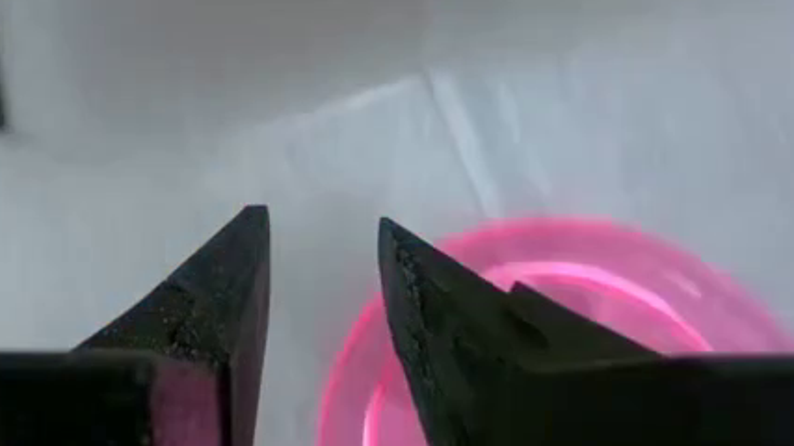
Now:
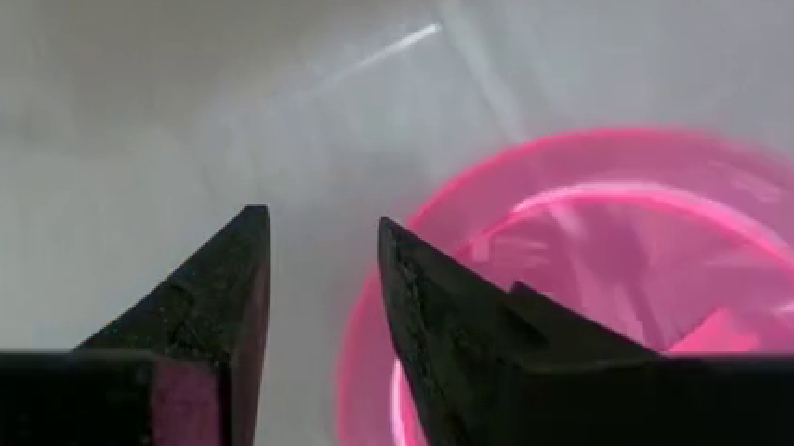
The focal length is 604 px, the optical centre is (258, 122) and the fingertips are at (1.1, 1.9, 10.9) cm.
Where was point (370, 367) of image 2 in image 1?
[352, 383]
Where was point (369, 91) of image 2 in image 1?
[364, 142]
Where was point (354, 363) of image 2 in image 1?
[337, 377]
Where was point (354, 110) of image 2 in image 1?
[349, 157]
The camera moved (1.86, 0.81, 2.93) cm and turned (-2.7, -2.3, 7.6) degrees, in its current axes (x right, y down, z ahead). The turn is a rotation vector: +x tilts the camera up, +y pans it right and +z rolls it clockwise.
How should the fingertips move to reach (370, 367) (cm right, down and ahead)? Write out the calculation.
Same point in image 1: (352, 383)
Lens distortion: small
Corrected for the turn = (352, 383) rotated by (2.7, 2.3, -7.6) degrees = (407, 336)
Parallax in x = 407 - 370 = 37 px
Pixels from centre = 407 - 258 = 149 px
Depth = (focal length * move right - pixels from centre * move ahead) / parallax = (604 * 1.86 - 149 * 2.93) / 37 = (1123.44 - 436.57) / 37 = 686.87 / 37 = 18.6 cm
Right of the camera = (x - centre x) * depth / focal length = (370 - 258) * 18.6 / 604 = 3.4 cm
Down from the camera = (y - centre y) * depth / focal length = (367 - 122) * 18.6 / 604 = 7.5 cm
Offset = (right, down, depth) - fingertips = (3.4, 7.5, 18.6) - (1.1, 1.9, 10.9) = (2.3, 5.6, 7.7) cm
Would closing now pinch that exact spot? no
